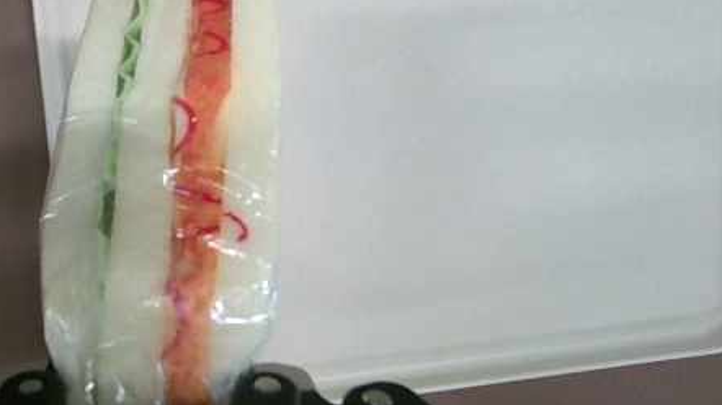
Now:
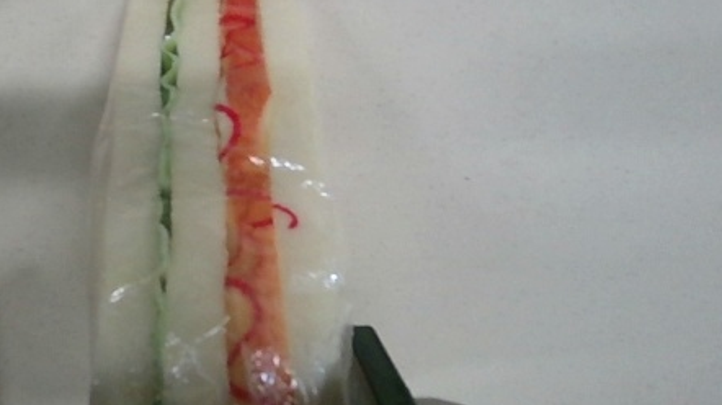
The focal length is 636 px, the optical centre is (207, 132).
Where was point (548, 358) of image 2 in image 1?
[457, 267]
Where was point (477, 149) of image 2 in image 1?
[405, 132]
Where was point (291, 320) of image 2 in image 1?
moved
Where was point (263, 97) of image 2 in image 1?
moved
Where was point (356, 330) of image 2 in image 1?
on the gripper
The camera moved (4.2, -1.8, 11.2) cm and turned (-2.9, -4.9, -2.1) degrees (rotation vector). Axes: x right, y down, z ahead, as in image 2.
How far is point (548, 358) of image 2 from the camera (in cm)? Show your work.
In image 1: (457, 267)
Lens distortion: small
Corrected for the turn = (457, 267) rotated by (2.9, 4.9, 2.1) degrees = (514, 248)
Disparity in y = 248 - 358 = -110 px
Pixels from centre = 248 - 132 = 116 px
Depth = (focal length * move down - pixels from centre * move ahead) / disparity = (636 * (-1.8) - 116 * 11.2) / (-110) = (-1144.8 - 1299.2) / (-110) = -2444 / (-110) = 22.2 cm
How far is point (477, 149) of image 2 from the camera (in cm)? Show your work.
In image 1: (405, 132)
Lens distortion: small
Corrected for the turn = (405, 132) rotated by (2.9, 4.9, 2.1) degrees = (467, 108)
Disparity in y = 108 - 149 = -41 px
Pixels from centre = 108 - 132 = -24 px
Depth = (focal length * move down - pixels from centre * move ahead) / disparity = (636 * (-1.8) - (-24) * 11.2) / (-41) = (-1144.8 - (-268.8)) / (-41) = -876 / (-41) = 21.4 cm
